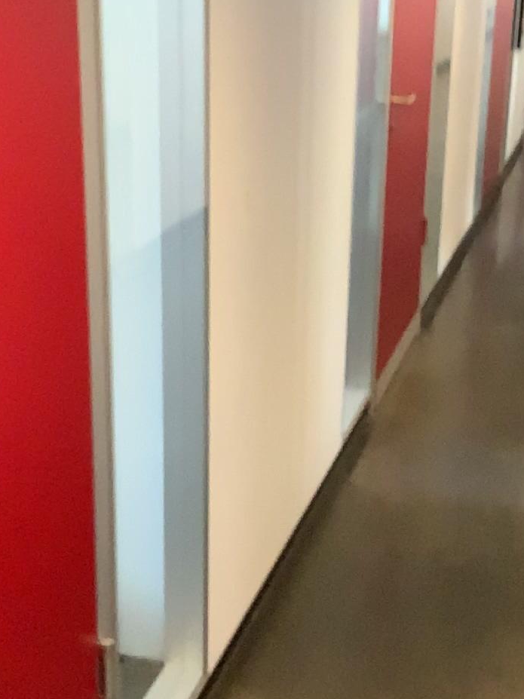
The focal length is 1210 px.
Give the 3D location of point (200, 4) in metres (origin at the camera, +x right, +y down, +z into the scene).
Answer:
(-0.10, -0.56, 1.98)

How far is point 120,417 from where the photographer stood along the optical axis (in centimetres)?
186

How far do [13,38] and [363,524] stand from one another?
2185 mm

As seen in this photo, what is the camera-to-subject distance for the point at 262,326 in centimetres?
265

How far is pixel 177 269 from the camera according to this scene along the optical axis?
1999 mm

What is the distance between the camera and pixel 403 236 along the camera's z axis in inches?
167

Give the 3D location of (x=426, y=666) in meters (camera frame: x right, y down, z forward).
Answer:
(0.37, 0.71, 2.72)

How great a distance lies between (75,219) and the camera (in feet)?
5.50

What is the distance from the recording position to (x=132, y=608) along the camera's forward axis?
6.48ft

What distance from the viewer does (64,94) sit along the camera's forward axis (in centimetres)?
160

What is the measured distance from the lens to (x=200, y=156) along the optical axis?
2023 millimetres

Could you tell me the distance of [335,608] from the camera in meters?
2.95

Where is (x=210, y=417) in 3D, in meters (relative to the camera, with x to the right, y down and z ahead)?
(-0.09, 0.13, 2.29)
